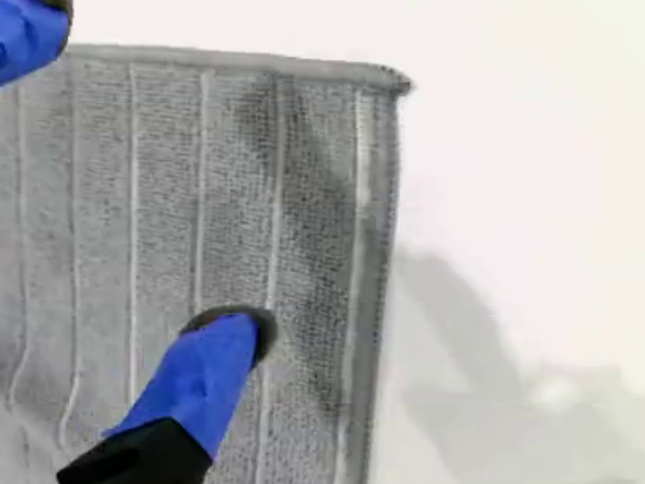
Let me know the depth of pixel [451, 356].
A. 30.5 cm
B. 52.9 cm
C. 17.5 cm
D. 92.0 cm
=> C
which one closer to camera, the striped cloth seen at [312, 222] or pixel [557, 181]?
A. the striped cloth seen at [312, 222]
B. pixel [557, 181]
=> B
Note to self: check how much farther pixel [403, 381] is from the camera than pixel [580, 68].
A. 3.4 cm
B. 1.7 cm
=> A
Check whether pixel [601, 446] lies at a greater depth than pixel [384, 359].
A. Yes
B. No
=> B
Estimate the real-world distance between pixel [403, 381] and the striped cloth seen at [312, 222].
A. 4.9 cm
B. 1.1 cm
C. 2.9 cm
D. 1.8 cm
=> A
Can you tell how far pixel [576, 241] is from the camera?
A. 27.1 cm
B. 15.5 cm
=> B
